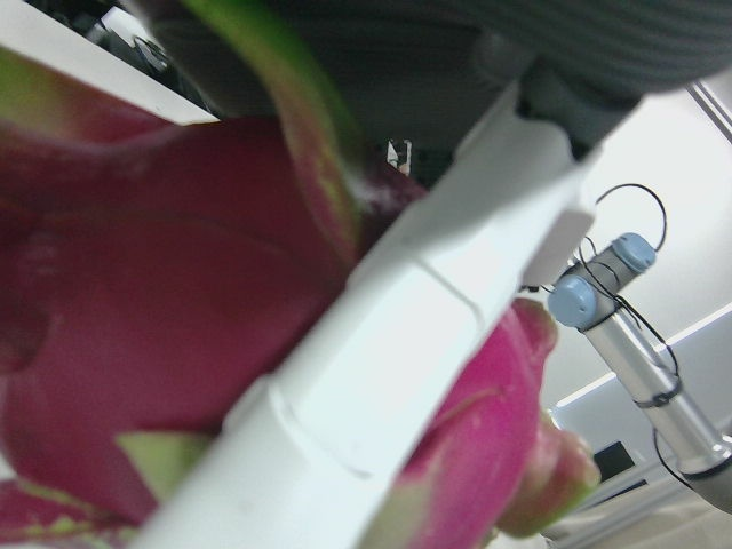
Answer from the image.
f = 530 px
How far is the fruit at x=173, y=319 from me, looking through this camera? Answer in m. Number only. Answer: 0.077
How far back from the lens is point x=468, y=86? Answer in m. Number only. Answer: 0.091
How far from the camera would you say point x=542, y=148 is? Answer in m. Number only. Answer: 0.072
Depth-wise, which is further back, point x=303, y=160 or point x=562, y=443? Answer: point x=562, y=443
